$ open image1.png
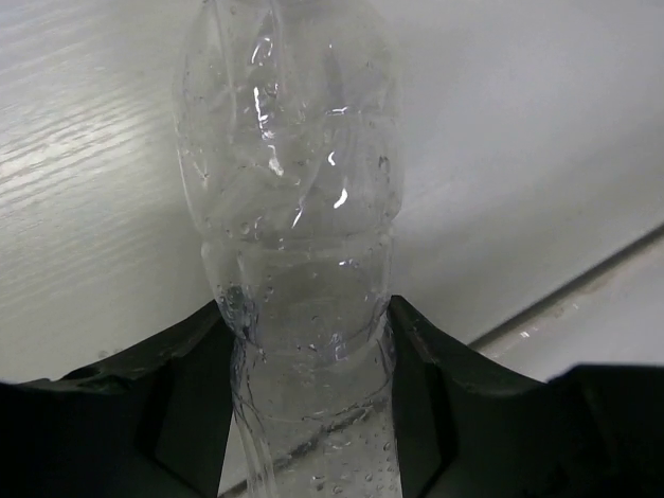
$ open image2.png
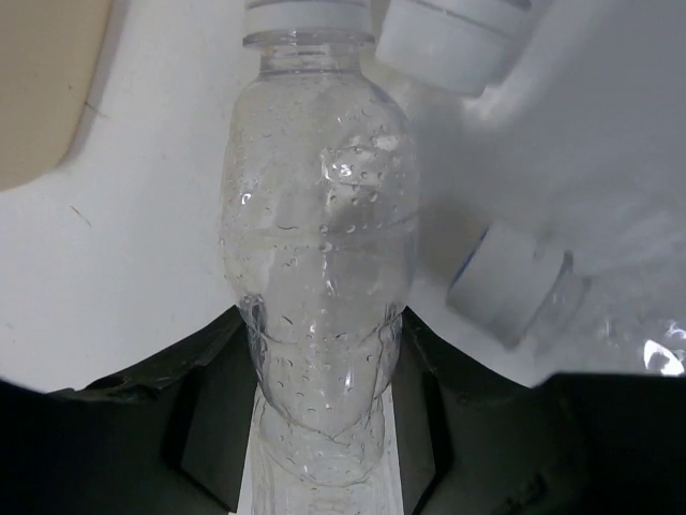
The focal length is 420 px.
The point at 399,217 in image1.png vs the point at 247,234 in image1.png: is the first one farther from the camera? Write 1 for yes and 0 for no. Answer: 1
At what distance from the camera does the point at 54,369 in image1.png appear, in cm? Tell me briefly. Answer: Close to 14.8cm.
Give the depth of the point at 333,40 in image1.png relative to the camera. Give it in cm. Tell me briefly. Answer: About 14.9cm.
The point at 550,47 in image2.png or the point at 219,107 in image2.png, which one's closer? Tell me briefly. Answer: It looks like the point at 550,47 in image2.png is nearer.
